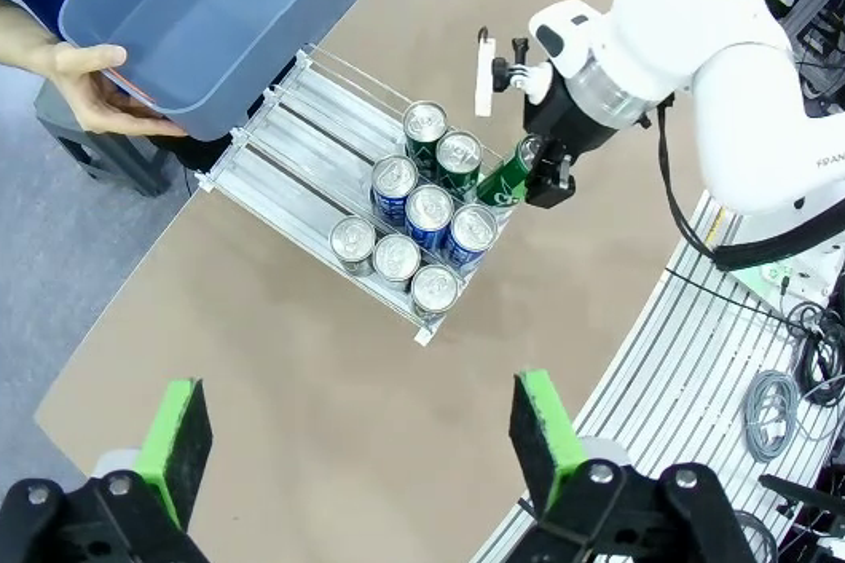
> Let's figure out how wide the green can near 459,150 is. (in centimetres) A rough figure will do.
5 centimeters
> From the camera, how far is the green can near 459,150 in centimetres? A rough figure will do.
63 centimeters
